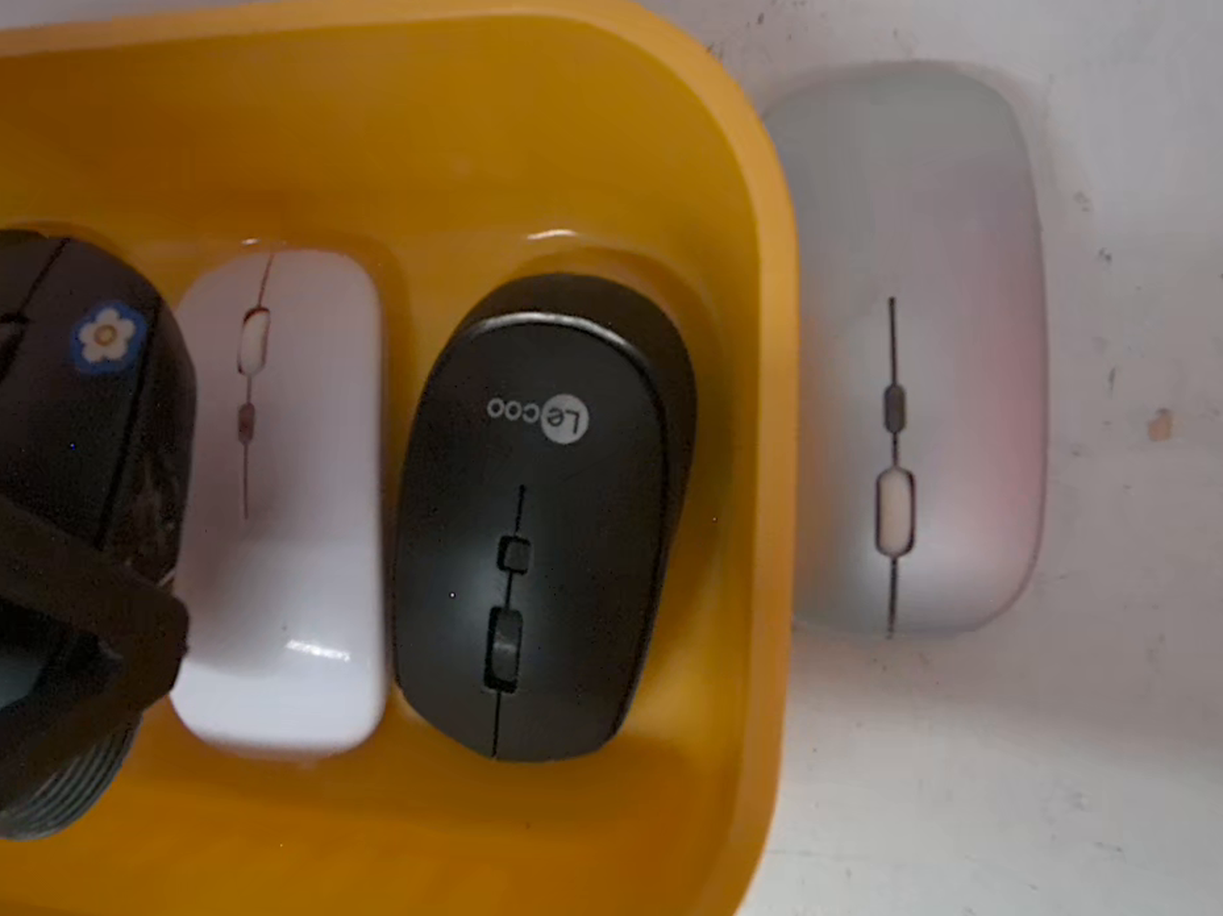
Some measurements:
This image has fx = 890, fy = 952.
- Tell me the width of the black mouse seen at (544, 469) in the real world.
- Roughly 5.8 cm.
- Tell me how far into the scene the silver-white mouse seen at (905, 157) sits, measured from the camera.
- It's roughly 18.5 cm from the lens.
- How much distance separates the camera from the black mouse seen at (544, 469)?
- 17.8 cm from the camera.
